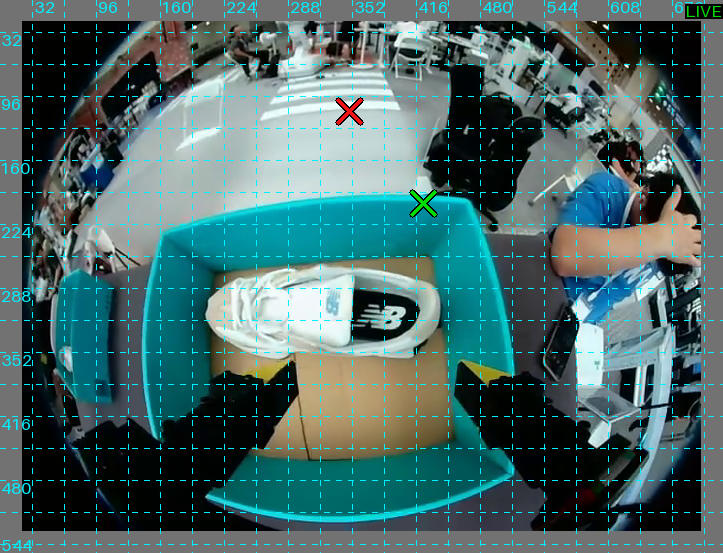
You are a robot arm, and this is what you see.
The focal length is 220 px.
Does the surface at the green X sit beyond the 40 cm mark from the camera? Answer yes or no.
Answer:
no
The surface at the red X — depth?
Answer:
roughly 91.0 cm
